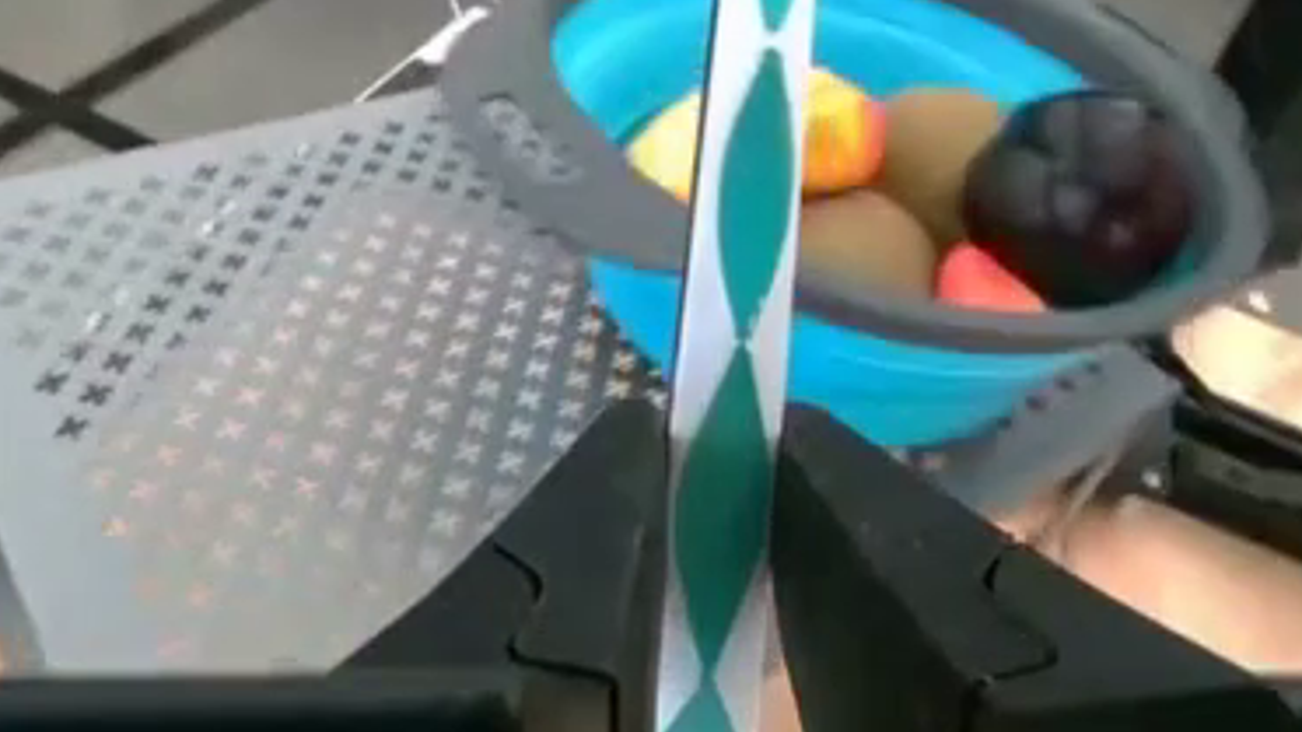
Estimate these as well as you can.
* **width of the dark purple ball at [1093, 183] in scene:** 5 cm
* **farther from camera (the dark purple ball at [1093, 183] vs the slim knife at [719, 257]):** the dark purple ball
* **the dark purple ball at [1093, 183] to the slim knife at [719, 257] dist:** 21 cm
